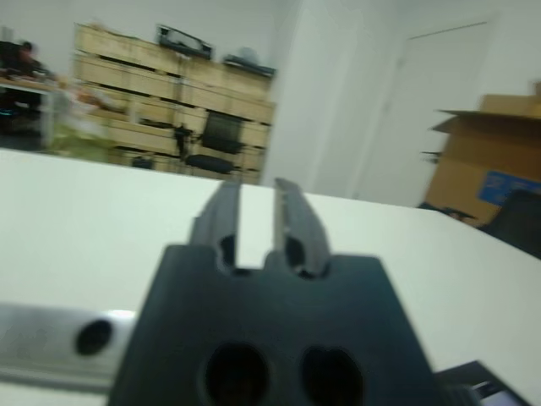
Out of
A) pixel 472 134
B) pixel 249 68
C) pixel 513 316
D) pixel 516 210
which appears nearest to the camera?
pixel 513 316

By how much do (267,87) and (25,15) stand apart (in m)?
2.73

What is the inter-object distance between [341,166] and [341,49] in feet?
3.49

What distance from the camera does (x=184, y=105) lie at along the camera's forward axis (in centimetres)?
212.6

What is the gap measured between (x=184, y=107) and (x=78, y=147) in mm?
884

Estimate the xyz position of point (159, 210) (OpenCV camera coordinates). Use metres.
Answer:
(-0.136, 0.008, 0.352)

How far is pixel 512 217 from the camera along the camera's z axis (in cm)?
106.0

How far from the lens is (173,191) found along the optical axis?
419 mm

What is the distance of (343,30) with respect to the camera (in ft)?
7.04

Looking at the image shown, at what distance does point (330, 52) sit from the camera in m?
2.18

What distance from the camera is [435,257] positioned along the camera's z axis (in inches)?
16.21

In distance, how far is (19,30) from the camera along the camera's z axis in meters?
2.54

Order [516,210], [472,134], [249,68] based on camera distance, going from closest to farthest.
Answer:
1. [516,210]
2. [472,134]
3. [249,68]

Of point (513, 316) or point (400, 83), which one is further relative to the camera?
point (400, 83)

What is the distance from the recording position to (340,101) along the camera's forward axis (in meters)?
2.36

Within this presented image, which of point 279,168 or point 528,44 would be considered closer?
point 528,44

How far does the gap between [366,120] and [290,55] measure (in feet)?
3.30

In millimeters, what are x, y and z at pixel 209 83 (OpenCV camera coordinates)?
(-408, -1056, 2178)

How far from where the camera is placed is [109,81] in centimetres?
195.0

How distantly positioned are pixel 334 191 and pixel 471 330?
253.6 cm

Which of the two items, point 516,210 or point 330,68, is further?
point 330,68

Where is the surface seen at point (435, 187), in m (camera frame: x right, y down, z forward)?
(1.299, -0.122, 1.798)

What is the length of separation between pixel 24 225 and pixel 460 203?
2.10 m
